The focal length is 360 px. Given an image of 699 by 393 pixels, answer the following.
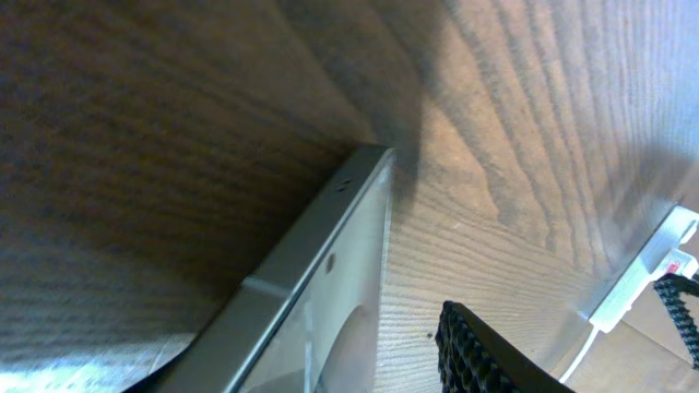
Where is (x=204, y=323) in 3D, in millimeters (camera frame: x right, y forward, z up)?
(-38, 89, -32)

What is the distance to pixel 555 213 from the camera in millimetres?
210

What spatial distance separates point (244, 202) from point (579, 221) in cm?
25.2

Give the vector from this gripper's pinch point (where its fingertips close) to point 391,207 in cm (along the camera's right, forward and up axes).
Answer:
(1.3, 1.7, 3.0)

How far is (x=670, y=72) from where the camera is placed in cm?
21.4

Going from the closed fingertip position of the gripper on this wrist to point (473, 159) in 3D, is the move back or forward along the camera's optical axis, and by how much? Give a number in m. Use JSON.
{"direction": "forward", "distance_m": 0.033}

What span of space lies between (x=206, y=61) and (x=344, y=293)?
0.057 meters

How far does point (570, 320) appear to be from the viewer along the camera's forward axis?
1.422 ft

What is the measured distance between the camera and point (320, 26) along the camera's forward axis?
0.071 metres

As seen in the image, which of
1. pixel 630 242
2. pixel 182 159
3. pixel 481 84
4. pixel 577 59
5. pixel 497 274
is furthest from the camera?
pixel 630 242

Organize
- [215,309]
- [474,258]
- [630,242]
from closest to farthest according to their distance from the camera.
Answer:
1. [215,309]
2. [474,258]
3. [630,242]

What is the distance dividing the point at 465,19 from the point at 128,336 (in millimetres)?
113

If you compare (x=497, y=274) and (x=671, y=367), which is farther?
(x=671, y=367)

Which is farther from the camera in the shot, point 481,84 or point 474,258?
point 474,258

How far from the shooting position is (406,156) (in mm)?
106

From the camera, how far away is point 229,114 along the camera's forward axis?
0.069 meters

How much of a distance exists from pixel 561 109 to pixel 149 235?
0.161 metres

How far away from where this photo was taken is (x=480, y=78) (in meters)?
0.108

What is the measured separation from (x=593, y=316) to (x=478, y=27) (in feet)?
1.927

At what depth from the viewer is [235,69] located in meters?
0.065

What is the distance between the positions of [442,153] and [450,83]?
2.3 centimetres

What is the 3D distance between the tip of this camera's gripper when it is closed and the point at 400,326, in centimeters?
6.9

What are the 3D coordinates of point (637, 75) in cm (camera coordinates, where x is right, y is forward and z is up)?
(15.1, 18.6, 6.4)

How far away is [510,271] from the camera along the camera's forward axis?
21.1 centimetres

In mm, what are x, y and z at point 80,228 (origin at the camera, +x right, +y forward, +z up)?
(-48, 62, -6)

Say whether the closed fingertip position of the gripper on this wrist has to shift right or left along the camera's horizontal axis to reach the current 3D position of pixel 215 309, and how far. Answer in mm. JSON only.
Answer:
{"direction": "left", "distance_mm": 34}

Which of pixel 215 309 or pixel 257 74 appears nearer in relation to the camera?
pixel 257 74
